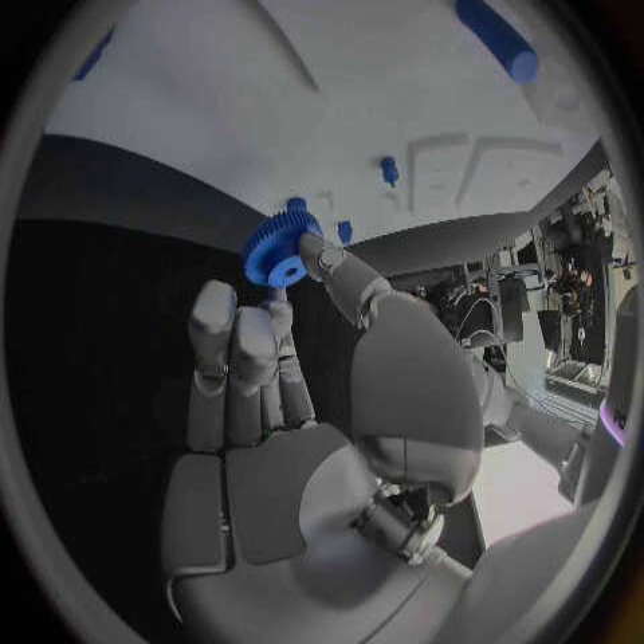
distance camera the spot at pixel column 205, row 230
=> 19.8 cm.
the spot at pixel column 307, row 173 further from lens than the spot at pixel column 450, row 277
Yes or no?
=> No.
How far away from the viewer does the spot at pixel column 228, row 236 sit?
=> 23.0 cm.
